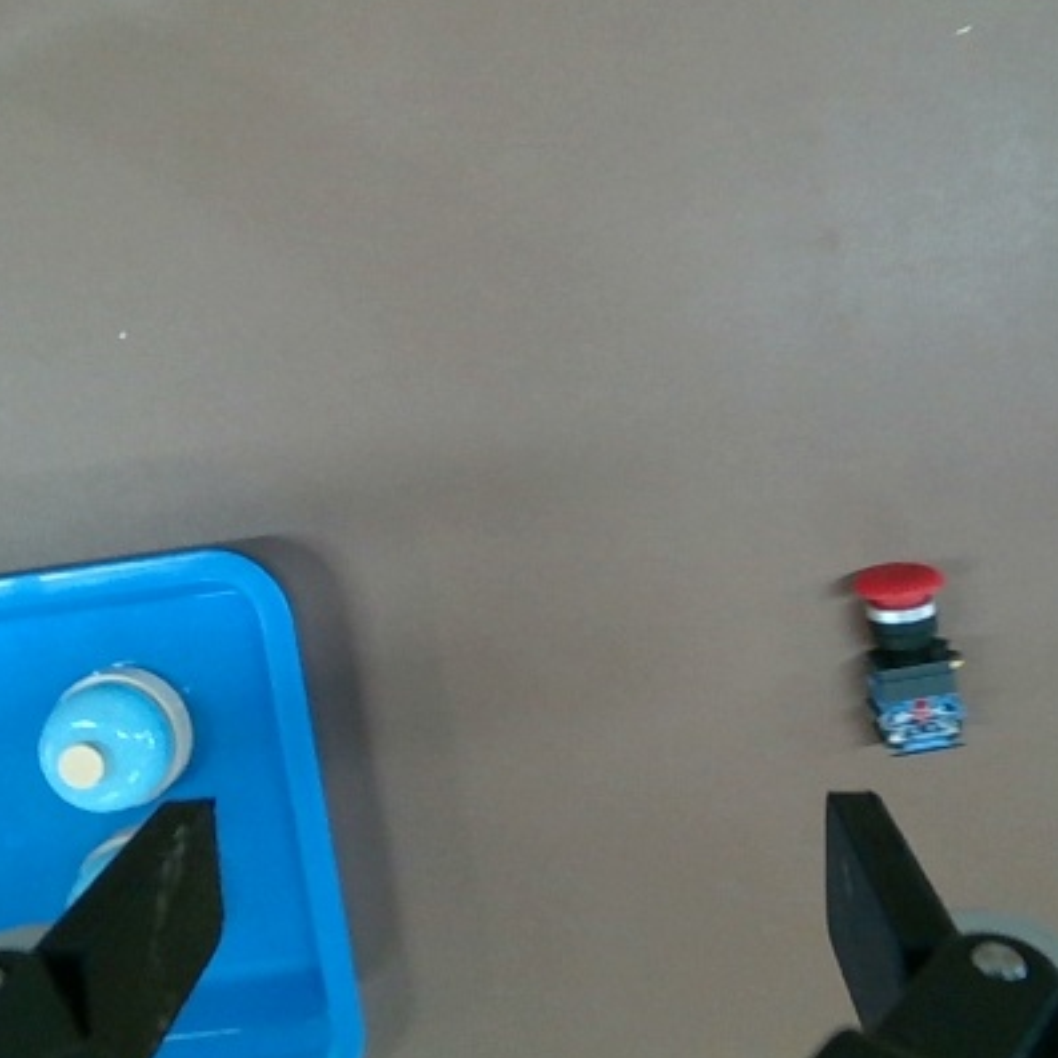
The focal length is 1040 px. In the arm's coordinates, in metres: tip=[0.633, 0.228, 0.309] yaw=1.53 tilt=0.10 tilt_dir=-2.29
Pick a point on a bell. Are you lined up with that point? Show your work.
Bell: pixel (113, 734)
Where the gripper would land: (610, 530)
Offset right in the image ≈ -0.219 m
Offset up in the image ≈ -0.085 m
Image right, in the arm's axes = (cos(yaw), sin(yaw)) = (cos(1.53), sin(1.53)) = (0.041, 0.999)
Image up, in the arm's axes = (-sin(yaw), cos(yaw)) = (-0.999, 0.041)
Move = offset right × image right + offset up × image up = -0.219 × (0.041, 0.999) + (-0.085) × (-0.999, 0.041) = (0.076, -0.222) m
Goal = tip + move = (0.633, 0.228) + (0.076, -0.222) = (0.709, 0.006) m
Length of the move = √(0.076² + (-0.222)²) = 0.235 m
Lined up (within 0.02 m)? 0.235 ≥ 0.02, so no
